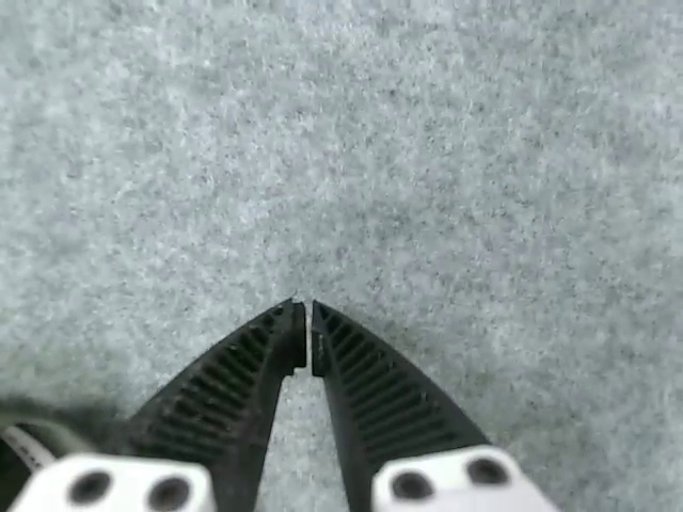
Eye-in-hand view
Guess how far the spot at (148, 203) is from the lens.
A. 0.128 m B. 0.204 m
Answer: A
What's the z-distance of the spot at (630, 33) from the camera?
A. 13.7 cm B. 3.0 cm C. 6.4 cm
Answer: A
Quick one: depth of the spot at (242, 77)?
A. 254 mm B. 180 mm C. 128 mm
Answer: C
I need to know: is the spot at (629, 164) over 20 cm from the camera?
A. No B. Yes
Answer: A
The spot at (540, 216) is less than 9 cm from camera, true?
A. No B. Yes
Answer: A
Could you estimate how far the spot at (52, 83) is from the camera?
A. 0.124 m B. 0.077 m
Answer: A
